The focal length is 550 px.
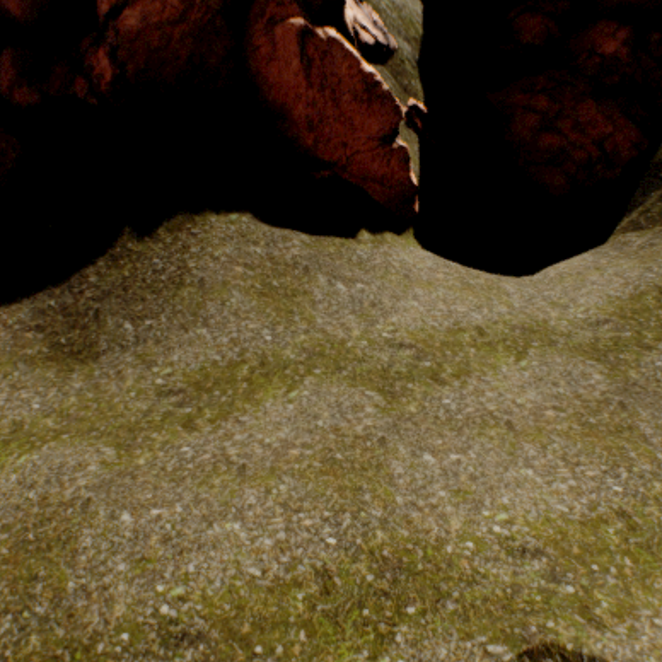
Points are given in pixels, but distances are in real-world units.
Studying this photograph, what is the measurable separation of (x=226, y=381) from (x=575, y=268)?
640 centimetres

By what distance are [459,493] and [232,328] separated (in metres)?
3.86

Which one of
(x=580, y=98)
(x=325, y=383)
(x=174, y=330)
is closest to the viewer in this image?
(x=325, y=383)

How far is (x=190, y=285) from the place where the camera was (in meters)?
8.14

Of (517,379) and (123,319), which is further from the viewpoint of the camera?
(123,319)

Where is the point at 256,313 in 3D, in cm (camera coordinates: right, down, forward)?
(-102, -24, 786)

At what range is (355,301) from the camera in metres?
8.08

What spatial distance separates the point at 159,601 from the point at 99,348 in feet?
13.2

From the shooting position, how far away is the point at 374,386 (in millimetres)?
6768

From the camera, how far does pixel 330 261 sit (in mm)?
8510

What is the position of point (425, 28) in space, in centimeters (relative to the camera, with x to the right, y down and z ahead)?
(216, -673, 1216)

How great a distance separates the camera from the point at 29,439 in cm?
667

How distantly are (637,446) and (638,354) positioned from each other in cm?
174

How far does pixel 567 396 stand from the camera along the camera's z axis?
21.7 ft

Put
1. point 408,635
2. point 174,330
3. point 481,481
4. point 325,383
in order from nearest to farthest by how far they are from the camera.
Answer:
1. point 408,635
2. point 481,481
3. point 325,383
4. point 174,330

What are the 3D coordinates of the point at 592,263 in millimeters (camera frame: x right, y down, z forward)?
(4698, -1193, 9387)

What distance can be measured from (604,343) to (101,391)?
22.5 feet

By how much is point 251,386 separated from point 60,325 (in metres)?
3.14

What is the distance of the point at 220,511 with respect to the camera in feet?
17.7

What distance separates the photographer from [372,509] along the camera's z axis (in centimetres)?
530

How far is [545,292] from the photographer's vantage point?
29.1ft

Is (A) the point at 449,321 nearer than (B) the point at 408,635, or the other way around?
(B) the point at 408,635

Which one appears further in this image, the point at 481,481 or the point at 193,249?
the point at 193,249
